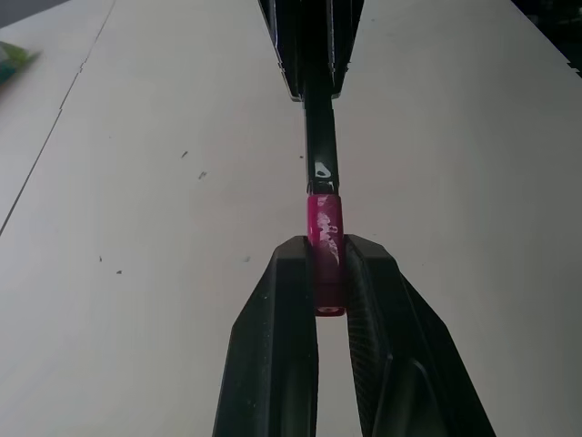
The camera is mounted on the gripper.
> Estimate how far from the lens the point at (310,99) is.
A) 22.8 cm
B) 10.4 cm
B)
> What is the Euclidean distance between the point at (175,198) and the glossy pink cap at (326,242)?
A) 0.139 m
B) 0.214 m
A)
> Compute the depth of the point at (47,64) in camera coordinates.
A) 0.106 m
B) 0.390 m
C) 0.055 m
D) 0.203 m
B)
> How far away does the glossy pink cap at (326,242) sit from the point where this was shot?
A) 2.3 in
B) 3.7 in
B)
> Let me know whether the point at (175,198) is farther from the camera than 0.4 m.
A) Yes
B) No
B)
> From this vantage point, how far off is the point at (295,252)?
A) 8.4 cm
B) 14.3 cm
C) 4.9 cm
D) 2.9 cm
A)
